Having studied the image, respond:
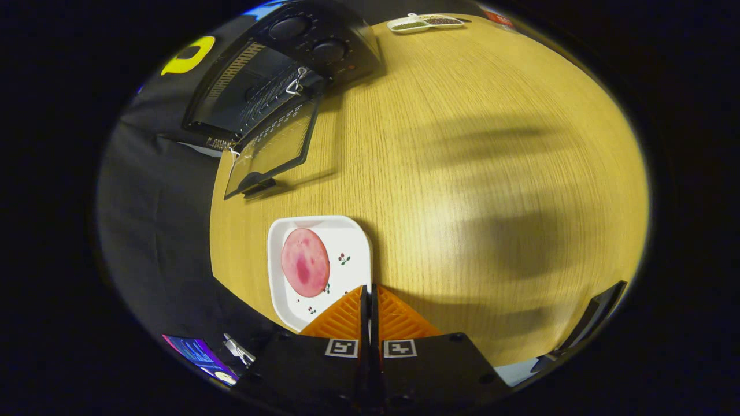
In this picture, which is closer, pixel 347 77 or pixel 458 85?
pixel 458 85

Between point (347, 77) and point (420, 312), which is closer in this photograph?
point (420, 312)

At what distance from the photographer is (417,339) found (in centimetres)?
6.5

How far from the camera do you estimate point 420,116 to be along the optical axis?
155 mm

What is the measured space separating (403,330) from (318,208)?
0.168 meters

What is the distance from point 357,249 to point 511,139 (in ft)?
0.575

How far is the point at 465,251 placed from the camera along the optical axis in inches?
5.12

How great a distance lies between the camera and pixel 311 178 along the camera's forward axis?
0.220 m

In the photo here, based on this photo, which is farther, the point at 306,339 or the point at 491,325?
the point at 491,325

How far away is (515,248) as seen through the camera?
0.110 meters

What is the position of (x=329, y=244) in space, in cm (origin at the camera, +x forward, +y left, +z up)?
(18.3, 4.5, -3.3)

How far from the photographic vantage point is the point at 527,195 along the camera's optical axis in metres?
0.108

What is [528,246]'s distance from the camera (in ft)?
0.343

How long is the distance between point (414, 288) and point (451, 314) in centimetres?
4.3

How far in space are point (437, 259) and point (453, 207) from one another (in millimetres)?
48

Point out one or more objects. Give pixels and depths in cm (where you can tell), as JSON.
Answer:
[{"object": "white plate", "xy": [352, 243], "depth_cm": 16.9}, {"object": "white tray", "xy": [420, 25]}, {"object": "yellow-tan table", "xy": [462, 173], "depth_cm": 13.6}]

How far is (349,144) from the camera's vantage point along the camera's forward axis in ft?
0.640

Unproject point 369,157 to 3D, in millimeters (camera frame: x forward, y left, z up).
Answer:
(181, 5, 66)
